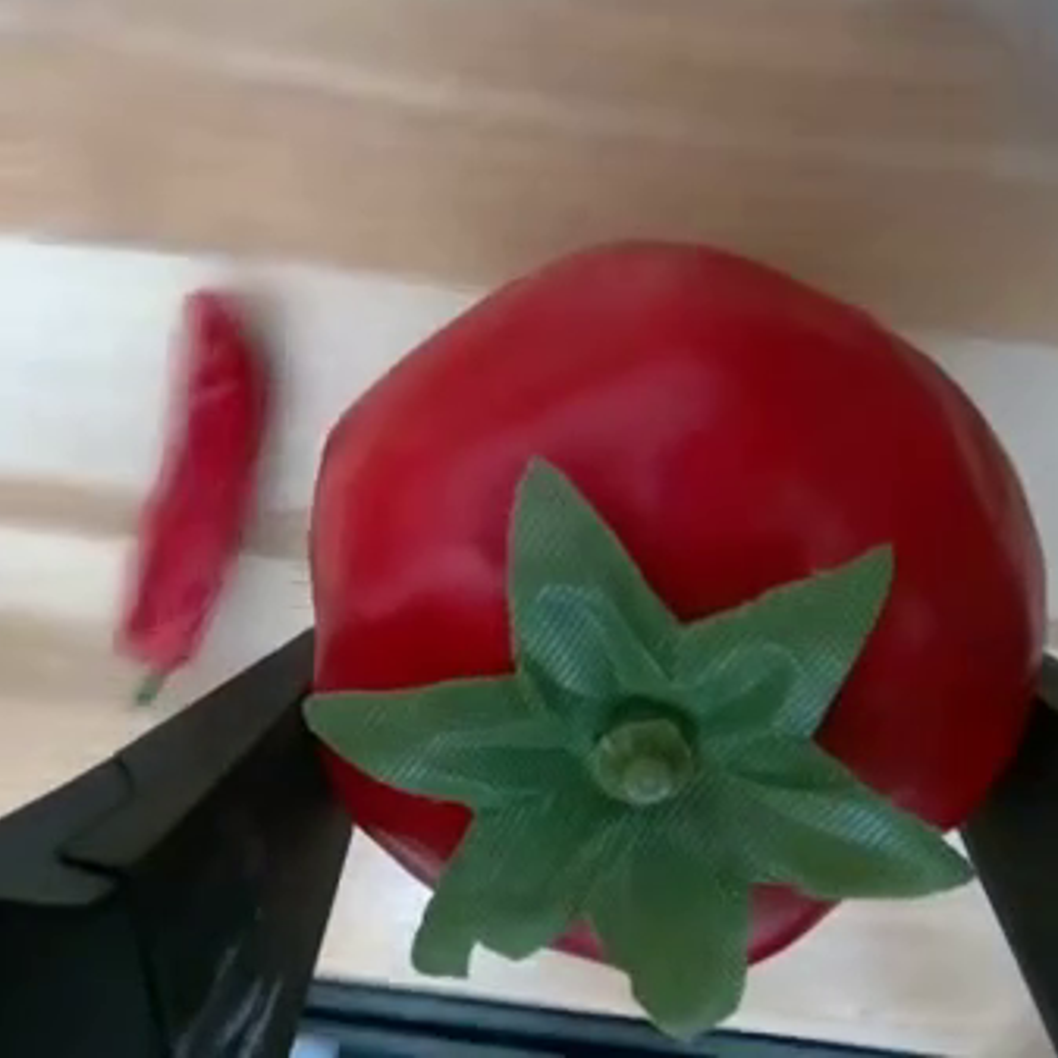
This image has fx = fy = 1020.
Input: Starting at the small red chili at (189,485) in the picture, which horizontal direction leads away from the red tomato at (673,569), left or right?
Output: left
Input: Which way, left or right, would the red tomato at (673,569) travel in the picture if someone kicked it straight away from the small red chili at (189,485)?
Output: right
